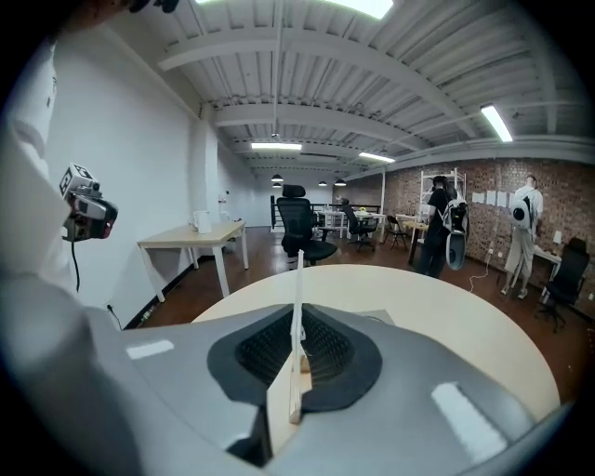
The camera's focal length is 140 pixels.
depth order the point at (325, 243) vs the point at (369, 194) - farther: The point at (369, 194).
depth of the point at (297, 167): 5.37 meters.
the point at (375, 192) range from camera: 5.34 meters.
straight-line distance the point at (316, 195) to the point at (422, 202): 3.85 meters.
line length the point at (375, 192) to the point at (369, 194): 0.37 meters.
